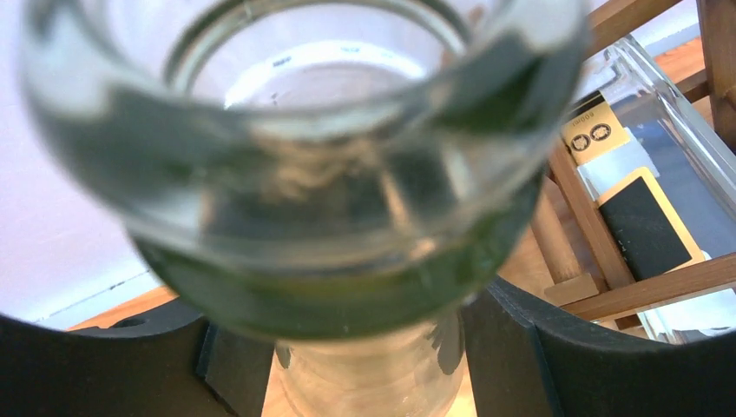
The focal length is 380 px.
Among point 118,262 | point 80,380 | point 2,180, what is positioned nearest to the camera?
point 80,380

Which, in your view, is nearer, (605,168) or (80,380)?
(80,380)

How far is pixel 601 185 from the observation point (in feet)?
0.621

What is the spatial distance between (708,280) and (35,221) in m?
0.343

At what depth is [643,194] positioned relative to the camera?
175 mm

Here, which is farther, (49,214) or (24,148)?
(49,214)

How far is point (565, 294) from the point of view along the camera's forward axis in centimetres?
16.0

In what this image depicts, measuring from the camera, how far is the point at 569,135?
204 mm

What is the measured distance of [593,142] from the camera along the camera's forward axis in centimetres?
19.7

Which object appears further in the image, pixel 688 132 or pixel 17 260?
pixel 17 260

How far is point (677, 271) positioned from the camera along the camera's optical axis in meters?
0.133

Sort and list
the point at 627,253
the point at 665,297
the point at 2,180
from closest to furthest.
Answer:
the point at 665,297 → the point at 627,253 → the point at 2,180

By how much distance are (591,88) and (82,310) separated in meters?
0.397

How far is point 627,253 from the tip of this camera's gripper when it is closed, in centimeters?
12.1

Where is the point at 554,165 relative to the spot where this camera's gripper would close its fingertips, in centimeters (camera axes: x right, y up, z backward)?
(9.3, 4.3, -4.3)

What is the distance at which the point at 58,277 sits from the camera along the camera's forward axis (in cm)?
27.8

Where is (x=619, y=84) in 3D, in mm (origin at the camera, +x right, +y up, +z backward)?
(130, 68, -196)

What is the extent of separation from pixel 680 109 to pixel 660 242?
0.234 ft

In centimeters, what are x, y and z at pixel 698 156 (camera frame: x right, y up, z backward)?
(15.5, 2.7, -17.7)

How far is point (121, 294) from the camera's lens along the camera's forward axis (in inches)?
12.08

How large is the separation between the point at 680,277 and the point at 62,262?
363 millimetres

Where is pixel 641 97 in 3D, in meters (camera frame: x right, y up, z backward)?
(0.138, 0.059, -0.191)

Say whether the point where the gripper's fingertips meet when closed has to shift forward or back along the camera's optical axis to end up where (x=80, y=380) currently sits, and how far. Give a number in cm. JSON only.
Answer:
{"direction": "back", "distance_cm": 11.8}

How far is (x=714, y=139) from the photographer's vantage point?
0.171m

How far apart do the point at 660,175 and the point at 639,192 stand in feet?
0.046

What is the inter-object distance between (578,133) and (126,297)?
13.79 inches

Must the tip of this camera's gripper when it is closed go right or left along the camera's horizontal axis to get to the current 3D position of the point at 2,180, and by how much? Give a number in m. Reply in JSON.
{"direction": "left", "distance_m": 0.201}
